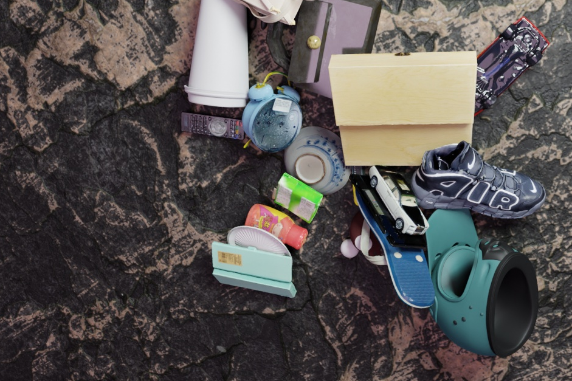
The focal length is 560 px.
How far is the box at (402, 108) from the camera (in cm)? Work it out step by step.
Opposite edges: (333, 106), (475, 106)
Real span parallel to the image plane ≈ 26.0 cm
Span in the image = 475 − 333 = 142 px
Depth = focal length × real span / span in the image = 560 × 26.0 / 142 = 102.5 cm
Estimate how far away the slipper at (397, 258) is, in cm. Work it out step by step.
Opposite edges: (355, 187), (410, 306)
Real span parallel to the image plane ≈ 25.2 cm
Span in the image = √((410 − 355)² + (306 − 187)²) = 131 px
Depth = focal length × real span / span in the image = 560 × 25.2 / 131 = 107.7 cm
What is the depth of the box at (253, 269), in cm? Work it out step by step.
Opposite edges: (212, 260), (292, 276)
Real span parallel to the image plane ≈ 18.1 cm
Span in the image = √((292 − 212)² + (276 − 260)²) = 82 px
Depth = focal length × real span / span in the image = 560 × 18.1 / 82 = 123.6 cm
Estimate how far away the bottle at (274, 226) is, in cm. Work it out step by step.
Opposite edges: (249, 211), (306, 238)
Real span parallel to the image plane ≈ 13.8 cm
Span in the image = √((306 − 249)² + (238 − 211)²) = 63 px
Depth = focal length × real span / span in the image = 560 × 13.8 / 63 = 122.7 cm
